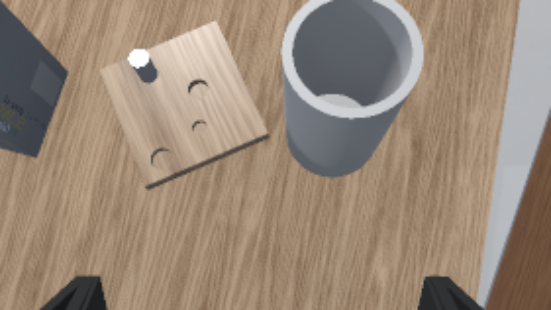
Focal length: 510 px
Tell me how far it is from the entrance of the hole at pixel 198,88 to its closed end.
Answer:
approx. 0.007 metres
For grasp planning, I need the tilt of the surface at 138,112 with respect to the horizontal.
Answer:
approx. 0 degrees
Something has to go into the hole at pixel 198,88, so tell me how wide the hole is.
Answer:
approx. 0.013 metres
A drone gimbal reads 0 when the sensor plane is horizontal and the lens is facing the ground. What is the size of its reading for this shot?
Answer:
approx. 17 degrees
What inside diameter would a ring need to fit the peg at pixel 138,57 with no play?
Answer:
approx. 0.012 metres
